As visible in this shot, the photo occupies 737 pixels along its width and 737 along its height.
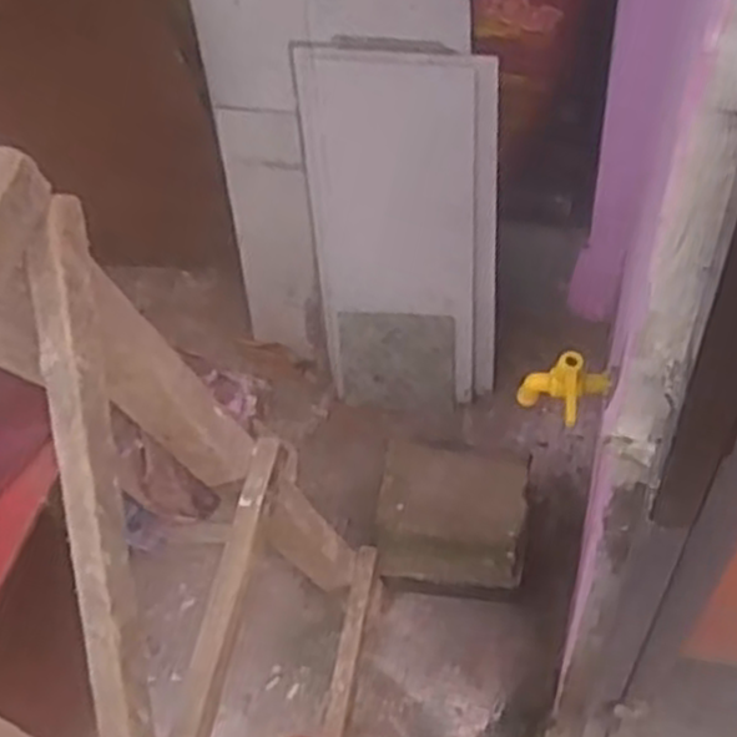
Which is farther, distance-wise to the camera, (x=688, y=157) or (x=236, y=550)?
(x=236, y=550)

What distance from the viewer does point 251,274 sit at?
1.784 m

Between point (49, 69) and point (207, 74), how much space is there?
233 mm

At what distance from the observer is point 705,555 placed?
680 millimetres

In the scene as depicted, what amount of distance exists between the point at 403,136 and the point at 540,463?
1.968 feet

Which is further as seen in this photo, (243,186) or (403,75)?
(243,186)

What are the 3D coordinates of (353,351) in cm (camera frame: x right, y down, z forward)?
(-2.0, -2.6, 175.1)

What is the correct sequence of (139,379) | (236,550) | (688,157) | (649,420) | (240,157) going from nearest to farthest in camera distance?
1. (688,157)
2. (649,420)
3. (139,379)
4. (236,550)
5. (240,157)

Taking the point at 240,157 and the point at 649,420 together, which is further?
the point at 240,157

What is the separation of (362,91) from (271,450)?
0.631 meters

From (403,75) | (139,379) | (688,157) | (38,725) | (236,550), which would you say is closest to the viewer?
(688,157)

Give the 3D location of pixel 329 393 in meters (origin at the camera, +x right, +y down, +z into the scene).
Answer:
(-0.067, 0.053, 1.852)

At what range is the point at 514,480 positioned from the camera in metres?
1.476

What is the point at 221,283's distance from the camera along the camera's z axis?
6.549ft

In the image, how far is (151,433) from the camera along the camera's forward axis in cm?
104.0

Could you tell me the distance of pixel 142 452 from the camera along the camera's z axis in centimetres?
106.8

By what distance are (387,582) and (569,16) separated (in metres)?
0.932

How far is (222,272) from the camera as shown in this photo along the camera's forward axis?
6.521 ft

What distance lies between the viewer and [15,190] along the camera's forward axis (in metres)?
0.725

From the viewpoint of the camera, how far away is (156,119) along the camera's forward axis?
175.5 cm

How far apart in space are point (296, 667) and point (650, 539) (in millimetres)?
1001

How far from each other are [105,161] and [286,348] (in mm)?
434

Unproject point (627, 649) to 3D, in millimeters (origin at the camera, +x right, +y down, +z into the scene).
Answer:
(255, 277, 885)
